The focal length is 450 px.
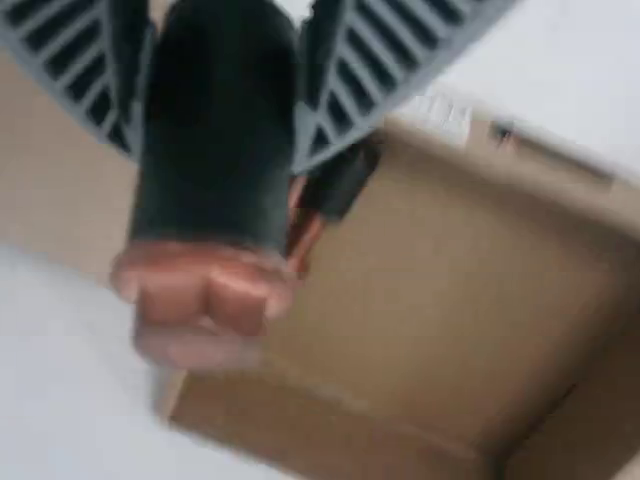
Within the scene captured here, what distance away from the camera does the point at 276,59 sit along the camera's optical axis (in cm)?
8.1

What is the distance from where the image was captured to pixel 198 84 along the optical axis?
0.248 feet

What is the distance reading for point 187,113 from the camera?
76 mm

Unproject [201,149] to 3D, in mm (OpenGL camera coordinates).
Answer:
(-22, 15, -75)

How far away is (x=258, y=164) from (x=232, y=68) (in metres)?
0.017

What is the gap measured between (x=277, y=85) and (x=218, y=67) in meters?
0.010

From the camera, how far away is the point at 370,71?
69mm

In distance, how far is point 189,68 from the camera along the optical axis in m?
0.076

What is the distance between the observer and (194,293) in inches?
2.74

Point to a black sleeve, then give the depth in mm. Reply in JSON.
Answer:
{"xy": [216, 109], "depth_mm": 75}

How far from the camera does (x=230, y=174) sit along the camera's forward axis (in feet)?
0.247

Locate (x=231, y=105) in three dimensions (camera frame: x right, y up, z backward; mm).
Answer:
(-17, 23, -76)

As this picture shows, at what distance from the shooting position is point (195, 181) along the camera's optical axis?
0.073 metres
